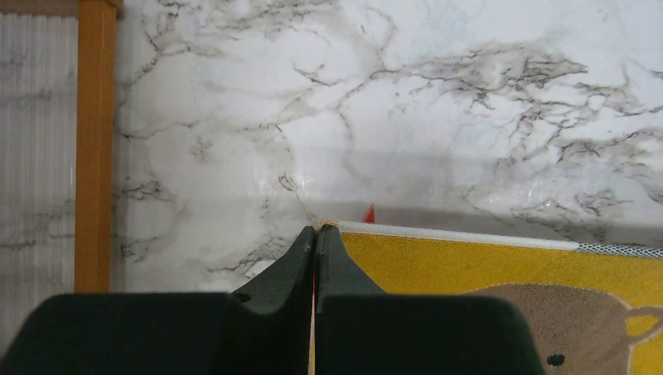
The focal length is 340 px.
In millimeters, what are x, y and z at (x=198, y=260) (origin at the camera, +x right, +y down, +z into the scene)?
(-92, 47, 229)

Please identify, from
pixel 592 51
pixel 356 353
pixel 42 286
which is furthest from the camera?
pixel 42 286

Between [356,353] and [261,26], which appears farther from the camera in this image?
[261,26]

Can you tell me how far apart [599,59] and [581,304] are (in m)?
0.159

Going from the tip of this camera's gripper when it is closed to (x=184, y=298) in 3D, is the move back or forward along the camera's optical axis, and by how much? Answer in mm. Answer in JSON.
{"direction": "back", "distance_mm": 115}

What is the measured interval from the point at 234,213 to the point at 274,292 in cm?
15.8

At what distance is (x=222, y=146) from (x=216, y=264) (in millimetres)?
79

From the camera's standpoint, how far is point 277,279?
0.087 m

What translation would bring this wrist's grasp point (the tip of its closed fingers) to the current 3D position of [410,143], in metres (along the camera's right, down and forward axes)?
(0.056, -0.050, 0.070)

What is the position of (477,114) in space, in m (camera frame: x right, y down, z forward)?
(0.091, -0.050, 0.216)

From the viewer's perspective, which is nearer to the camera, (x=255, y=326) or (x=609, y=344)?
(x=255, y=326)

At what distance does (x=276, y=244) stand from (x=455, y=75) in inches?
6.30

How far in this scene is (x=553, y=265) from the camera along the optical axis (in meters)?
0.216

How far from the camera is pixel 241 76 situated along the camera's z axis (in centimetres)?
22.1

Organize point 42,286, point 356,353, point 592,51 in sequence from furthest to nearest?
point 42,286
point 592,51
point 356,353

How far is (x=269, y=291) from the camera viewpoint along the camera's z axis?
0.256ft

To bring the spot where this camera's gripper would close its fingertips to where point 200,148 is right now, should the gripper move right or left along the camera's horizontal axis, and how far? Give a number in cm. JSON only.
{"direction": "left", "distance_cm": 8.2}

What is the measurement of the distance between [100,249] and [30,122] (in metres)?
0.100

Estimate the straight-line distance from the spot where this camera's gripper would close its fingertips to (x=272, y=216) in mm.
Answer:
83

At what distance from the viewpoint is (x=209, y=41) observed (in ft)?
0.723

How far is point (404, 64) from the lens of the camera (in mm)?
216

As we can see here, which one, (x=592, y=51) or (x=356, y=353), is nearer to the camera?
(x=356, y=353)

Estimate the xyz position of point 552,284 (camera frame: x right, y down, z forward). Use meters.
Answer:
(0.143, 0.061, 0.221)

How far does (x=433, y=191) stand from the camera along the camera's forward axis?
0.220m

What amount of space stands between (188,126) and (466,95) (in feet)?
0.599

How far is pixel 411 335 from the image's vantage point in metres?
0.031

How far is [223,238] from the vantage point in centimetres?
22.7
